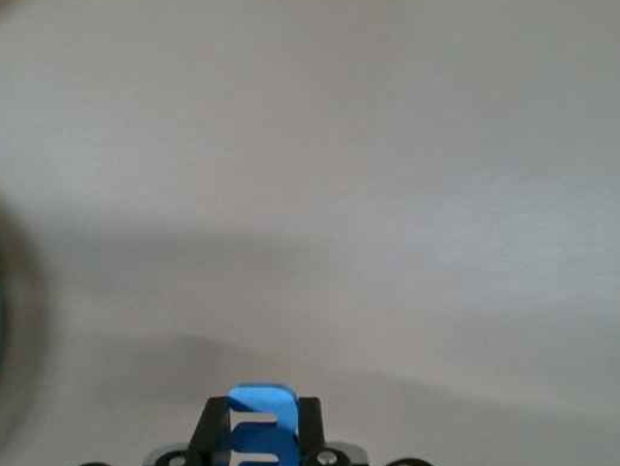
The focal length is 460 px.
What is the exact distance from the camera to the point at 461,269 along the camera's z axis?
24.2 cm

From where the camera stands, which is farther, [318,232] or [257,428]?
[318,232]

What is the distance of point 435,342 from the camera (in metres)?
0.241

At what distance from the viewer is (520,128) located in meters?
0.245

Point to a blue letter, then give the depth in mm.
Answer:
(264, 441), 143 mm

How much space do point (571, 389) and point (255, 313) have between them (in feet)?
0.556

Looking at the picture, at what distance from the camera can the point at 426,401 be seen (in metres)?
0.239

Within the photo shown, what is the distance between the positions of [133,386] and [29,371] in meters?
0.060

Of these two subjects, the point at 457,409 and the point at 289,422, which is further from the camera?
the point at 457,409

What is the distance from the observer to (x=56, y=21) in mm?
251

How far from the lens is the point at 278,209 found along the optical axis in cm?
24.5

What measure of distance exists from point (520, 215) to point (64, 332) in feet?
0.827

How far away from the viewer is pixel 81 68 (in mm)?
250

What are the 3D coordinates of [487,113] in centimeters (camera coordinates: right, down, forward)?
(9.2, -6.2, 24.5)

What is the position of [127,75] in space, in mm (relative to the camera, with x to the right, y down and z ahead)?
(-99, -85, 249)

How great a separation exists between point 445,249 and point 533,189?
0.055m

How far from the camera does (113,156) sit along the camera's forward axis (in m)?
0.248
